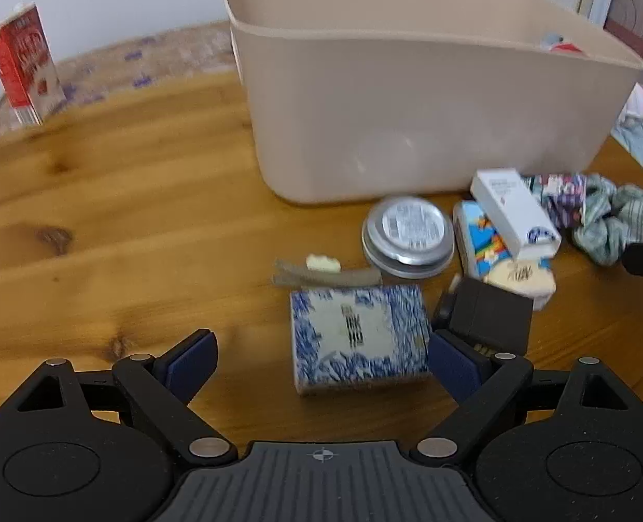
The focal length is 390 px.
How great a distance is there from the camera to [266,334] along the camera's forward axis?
0.192 m

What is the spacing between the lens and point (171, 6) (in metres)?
0.450

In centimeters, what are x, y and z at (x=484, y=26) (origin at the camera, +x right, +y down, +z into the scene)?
(17.0, -24.3, 32.2)

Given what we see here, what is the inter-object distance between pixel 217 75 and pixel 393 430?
0.368 m

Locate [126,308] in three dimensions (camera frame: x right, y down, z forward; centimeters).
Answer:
(-11.0, 2.8, 19.7)

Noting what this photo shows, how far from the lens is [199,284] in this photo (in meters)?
0.208

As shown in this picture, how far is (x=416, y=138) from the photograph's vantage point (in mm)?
197

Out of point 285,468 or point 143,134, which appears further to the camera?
point 143,134

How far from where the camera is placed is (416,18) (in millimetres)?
313

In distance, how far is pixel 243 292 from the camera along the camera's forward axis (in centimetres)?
20.6

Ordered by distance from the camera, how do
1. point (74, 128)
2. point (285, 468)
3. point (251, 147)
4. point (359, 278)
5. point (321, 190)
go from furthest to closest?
point (74, 128)
point (251, 147)
point (321, 190)
point (359, 278)
point (285, 468)

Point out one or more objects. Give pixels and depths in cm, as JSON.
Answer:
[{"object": "round silver tin", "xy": [406, 236], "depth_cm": 20.5}, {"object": "red-and-white carton", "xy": [24, 63], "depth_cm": 26.9}, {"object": "white carton", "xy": [514, 209], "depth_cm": 19.4}, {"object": "hair clip", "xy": [324, 277], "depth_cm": 20.2}, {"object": "blue-and-white patterned box", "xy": [357, 337], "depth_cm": 16.6}, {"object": "beige plastic bin", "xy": [429, 111], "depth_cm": 18.1}]

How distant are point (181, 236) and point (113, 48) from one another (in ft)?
1.389

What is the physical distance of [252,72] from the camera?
16.7 centimetres

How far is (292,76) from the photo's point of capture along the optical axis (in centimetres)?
15.8

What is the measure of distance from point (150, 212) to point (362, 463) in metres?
0.230

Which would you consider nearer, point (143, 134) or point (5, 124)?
point (143, 134)

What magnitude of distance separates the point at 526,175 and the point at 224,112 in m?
0.254
